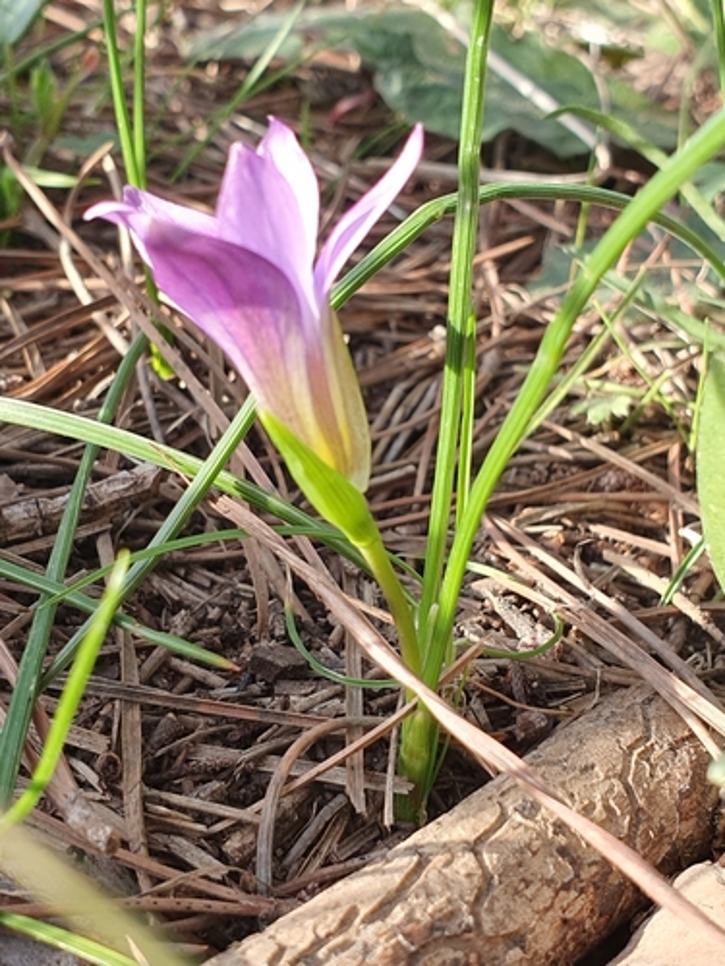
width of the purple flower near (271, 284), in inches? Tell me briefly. roughly 1.1 inches
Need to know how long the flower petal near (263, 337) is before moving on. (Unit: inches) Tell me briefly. Estimated 1.1 inches.
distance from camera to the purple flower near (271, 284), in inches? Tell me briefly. Roughly 5.1 inches.
